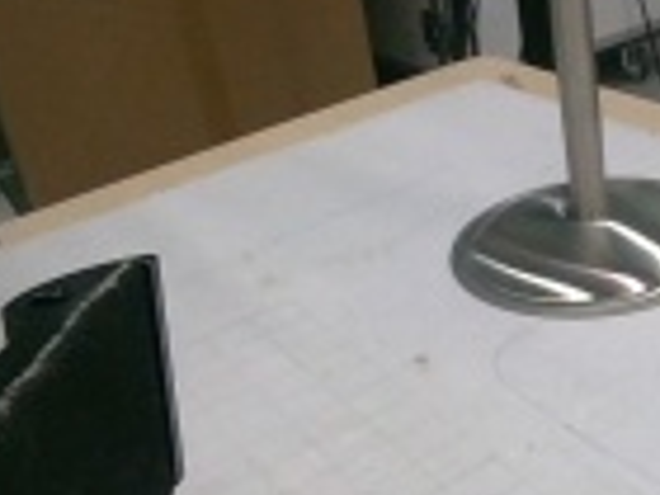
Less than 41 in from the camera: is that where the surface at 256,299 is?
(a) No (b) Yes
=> (b) Yes
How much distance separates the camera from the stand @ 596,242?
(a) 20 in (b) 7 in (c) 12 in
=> (a) 20 in
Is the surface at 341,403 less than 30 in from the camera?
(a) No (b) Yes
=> (b) Yes
